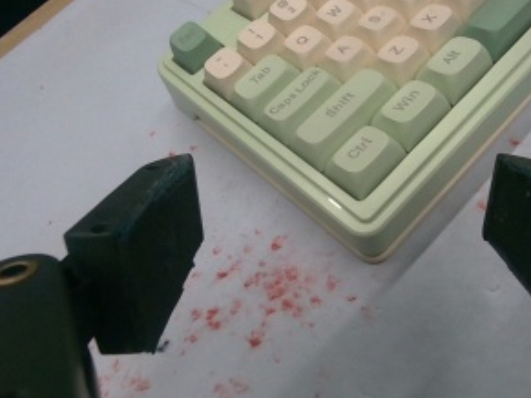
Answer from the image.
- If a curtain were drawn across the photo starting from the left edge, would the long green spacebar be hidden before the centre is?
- No
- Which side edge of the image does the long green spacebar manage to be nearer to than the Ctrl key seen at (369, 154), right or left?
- Right
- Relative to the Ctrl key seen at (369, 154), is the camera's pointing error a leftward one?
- Yes
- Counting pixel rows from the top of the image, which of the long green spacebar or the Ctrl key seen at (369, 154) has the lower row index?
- The long green spacebar
